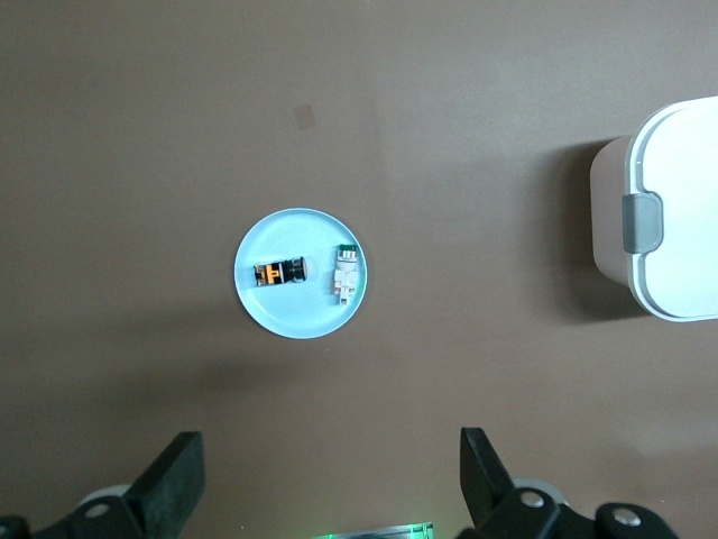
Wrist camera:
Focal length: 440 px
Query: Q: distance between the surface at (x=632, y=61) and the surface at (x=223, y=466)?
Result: 83.0 cm.
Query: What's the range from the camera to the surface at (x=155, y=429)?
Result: 66.3 cm.
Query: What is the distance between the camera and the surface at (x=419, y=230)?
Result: 61.6 cm.
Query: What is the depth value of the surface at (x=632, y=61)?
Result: 57.9 cm.
